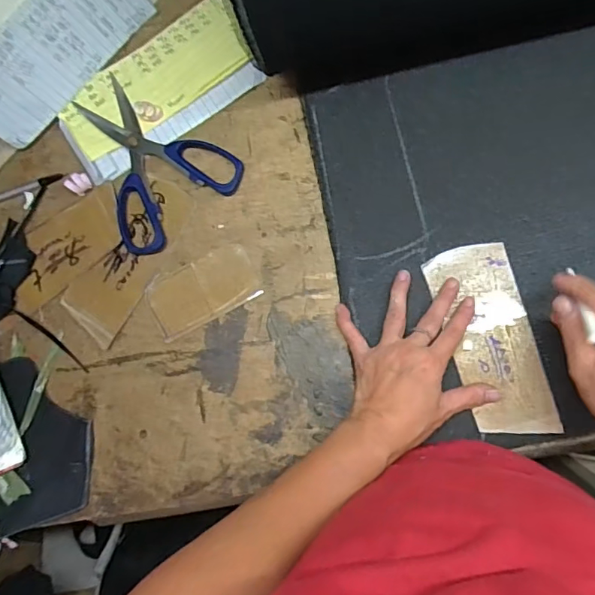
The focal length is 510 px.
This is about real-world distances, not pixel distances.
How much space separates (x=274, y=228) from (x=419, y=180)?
0.140 meters

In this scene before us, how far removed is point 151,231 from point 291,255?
0.137m

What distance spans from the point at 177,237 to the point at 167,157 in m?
0.078

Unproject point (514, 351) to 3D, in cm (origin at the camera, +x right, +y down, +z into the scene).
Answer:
(18.7, 4.6, 41.4)

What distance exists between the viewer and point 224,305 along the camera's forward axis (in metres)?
0.474

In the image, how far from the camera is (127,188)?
501 mm

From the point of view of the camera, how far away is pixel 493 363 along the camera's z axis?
16.43 inches

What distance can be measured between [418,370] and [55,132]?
41.8 centimetres

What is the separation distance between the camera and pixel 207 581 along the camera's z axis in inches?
12.82

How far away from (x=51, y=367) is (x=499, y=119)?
47.1cm

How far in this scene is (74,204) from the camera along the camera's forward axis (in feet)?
1.668

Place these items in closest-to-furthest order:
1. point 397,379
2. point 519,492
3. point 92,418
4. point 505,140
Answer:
point 519,492, point 397,379, point 505,140, point 92,418

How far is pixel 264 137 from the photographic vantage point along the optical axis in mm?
488

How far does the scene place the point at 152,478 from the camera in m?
0.470

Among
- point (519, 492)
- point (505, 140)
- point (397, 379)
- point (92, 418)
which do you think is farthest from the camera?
point (92, 418)

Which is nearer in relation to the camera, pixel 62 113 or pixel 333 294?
pixel 333 294

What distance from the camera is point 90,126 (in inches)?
20.53

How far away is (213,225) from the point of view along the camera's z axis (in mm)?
485

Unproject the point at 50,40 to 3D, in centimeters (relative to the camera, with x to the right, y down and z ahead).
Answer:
(-22.2, -23.4, 49.1)

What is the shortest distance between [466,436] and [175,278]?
11.60 inches

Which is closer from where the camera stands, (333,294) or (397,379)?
(397,379)

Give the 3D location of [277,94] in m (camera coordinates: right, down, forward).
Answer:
(-0.017, -0.195, 0.491)

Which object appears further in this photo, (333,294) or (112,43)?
(112,43)
